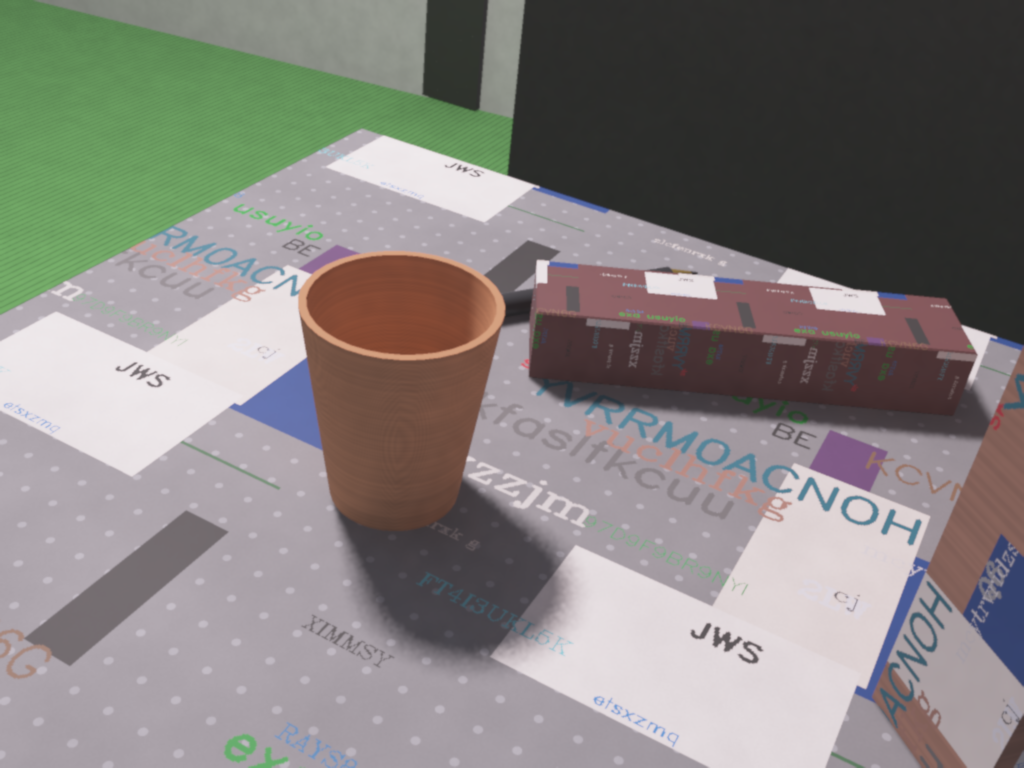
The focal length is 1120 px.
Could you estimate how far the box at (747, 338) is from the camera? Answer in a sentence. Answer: The distance from the camera to the box at (747, 338) comes out to 0.514 m.
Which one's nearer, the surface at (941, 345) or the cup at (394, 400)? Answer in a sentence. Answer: Of the surface at (941, 345) and the cup at (394, 400), nearest the camera position is the cup at (394, 400).
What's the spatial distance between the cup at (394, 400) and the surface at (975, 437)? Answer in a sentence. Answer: From the cup at (394, 400) to the surface at (975, 437) it is 0.293 m.
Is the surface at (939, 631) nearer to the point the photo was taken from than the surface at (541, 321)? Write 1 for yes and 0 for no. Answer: 1
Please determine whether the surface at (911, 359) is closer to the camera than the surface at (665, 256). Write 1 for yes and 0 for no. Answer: 1
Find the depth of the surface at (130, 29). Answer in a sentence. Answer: Along the camera's viewing axis, the surface at (130, 29) is 3.527 m out.
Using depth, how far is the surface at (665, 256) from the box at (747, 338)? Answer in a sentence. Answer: The Euclidean distance from the surface at (665, 256) to the box at (747, 338) measures 0.140 m.
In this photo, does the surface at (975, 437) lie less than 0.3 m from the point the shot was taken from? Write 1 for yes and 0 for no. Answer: 0
